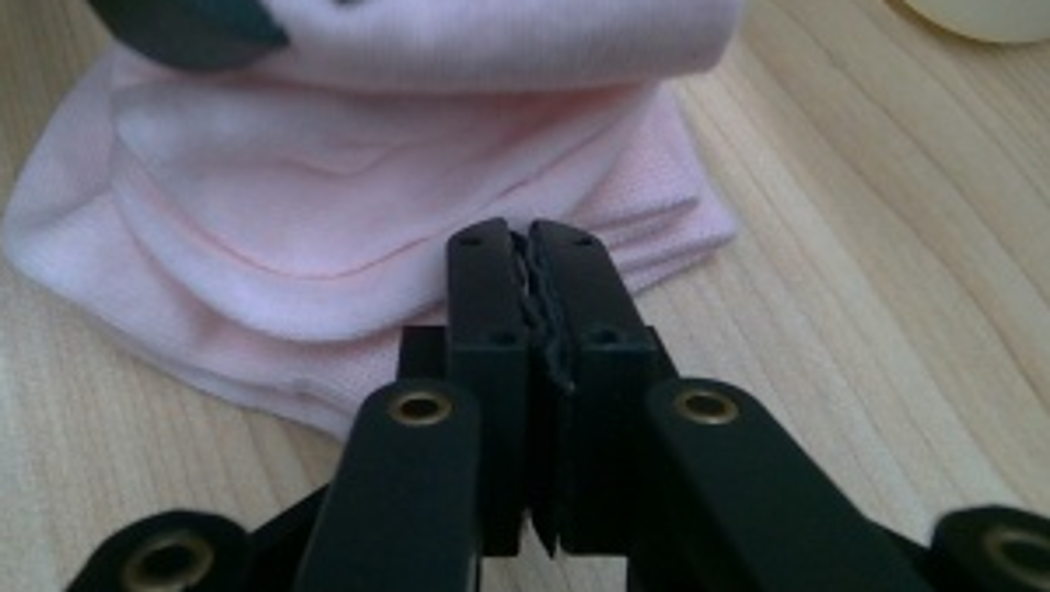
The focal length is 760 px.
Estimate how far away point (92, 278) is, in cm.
10.1
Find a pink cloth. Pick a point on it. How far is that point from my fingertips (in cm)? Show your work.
Where the fingertips would meet: at (514, 275), depth: about 11.2 cm
Pink cloth: at (239, 204), depth: about 9.3 cm
Forward = object depth - fingertip depth = 9.3 - 11.2 = -1.9 cm
Right of the fingertips: about -3.5 cm
Down from the fingertips: about -1.0 cm
Straight-line distance = sqrt(forward^2 + right^2 + down^2) = sqrt((-1.9)^2 + (-3.5)^2 + (-1.0)^2) = 4.1 cm
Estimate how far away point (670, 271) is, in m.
0.123
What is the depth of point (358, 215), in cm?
9.5
